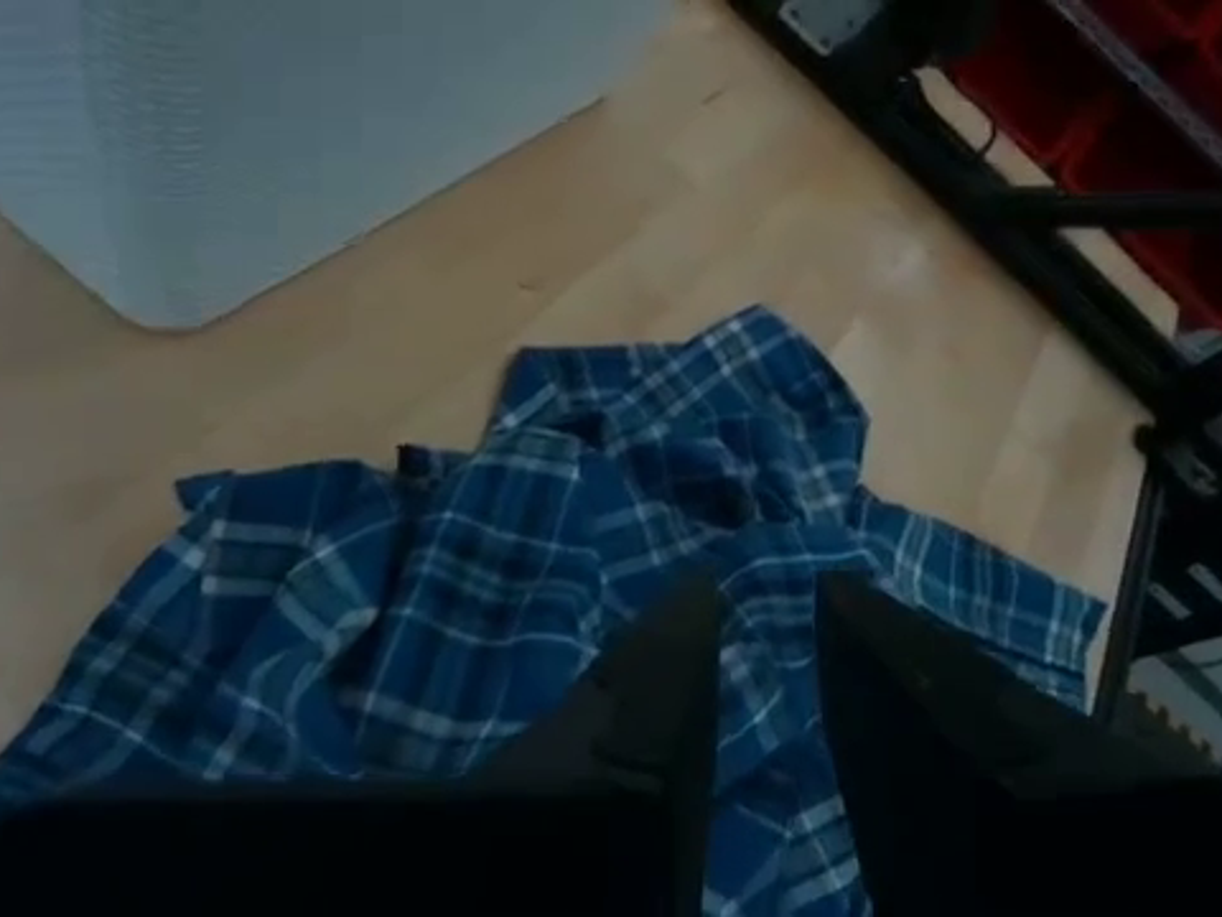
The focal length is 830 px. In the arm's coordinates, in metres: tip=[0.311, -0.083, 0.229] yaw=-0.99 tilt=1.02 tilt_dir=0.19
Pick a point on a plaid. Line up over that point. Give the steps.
Plaid: at (370, 612)
Where the gripper would land: (359, 832)
Offset right in the image ≈ -0.023 m
Offset up in the image ≈ 0.052 m
Image right, in the arm's axes = (cos(yaw), sin(yaw)) = (cos(-0.99), sin(-0.99)) = (0.549, -0.836)
Image up, in the arm's axes = (-sin(yaw), cos(yaw)) = (0.836, 0.549)
Move = offset right * image right + offset up * image up = -0.023 * (0.549, -0.836) + 0.052 * (0.836, 0.549) = (0.031, 0.048) m
Goal = tip + move = (0.311, -0.083) + (0.031, 0.048) = (0.342, -0.035) m
Distance to move = sqrt(0.031^2 + 0.048^2) = 0.057 m
Lined up to begin with (within 0.02 m)? 0.057 >= 0.02, so no
